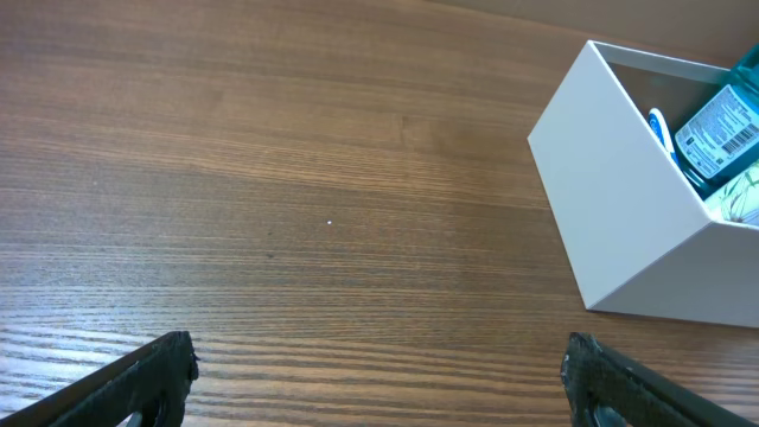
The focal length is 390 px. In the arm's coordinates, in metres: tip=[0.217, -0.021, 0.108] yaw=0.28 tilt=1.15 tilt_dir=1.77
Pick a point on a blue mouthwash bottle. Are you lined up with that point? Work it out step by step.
Blue mouthwash bottle: pixel (718, 138)
Where the gripper would land if lowered straight down: below the image
Gap right in the image ≈ 0.291 m
Gap up in the image ≈ 0.215 m
Image right, in the arm's axes = (cos(yaw), sin(yaw)) = (cos(0.28), sin(0.28)) = (0.961, 0.276)
Image up, in the arm's axes = (-sin(yaw), cos(yaw)) = (-0.276, 0.961)
Move = gap right × image right + gap up × image up = 0.291 × (0.961, 0.276) + 0.215 × (-0.276, 0.961) = (0.220, 0.287) m
New position = tip + move = (0.217, -0.021) + (0.220, 0.287) = (0.437, 0.266) m
Distance to move = √(0.220² + 0.287²) = 0.362 m
Lined up (within 0.02 m)? 0.362 ≥ 0.02, so no
